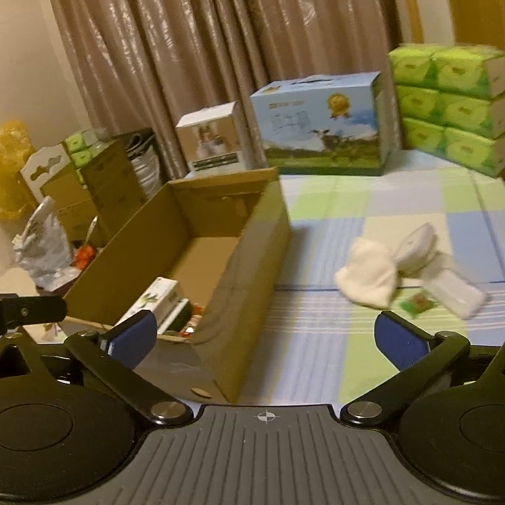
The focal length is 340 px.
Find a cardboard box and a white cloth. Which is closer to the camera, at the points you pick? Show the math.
Cardboard box: at (216, 235), depth ≈ 63.6 cm
White cloth: at (367, 279), depth ≈ 42.2 cm
Compare the depths: 42.2 < 63.6
Closer: white cloth
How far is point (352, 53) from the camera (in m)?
1.364
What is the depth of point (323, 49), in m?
1.322
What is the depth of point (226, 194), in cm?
57.0
